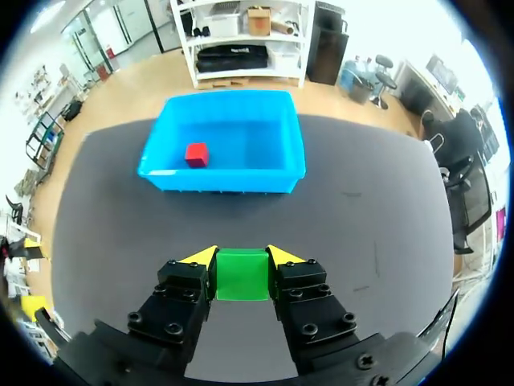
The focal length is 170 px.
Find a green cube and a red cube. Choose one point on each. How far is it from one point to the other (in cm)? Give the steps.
Green cube: at (242, 276), depth ≈ 9.5 cm
Red cube: at (197, 153), depth ≈ 26.0 cm
Difference across the image ≈ 13.3 cm
Depth difference = 26.0 − 9.5 = 16.5 cm
Total distance = √(difference across the image² + depth difference²) = √(13.3² + 16.5²) = 21.2 cm
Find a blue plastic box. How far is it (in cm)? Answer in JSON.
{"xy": [221, 179], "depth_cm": 21.6}
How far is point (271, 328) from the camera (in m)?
0.178
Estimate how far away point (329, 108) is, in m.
1.350
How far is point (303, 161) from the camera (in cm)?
20.3
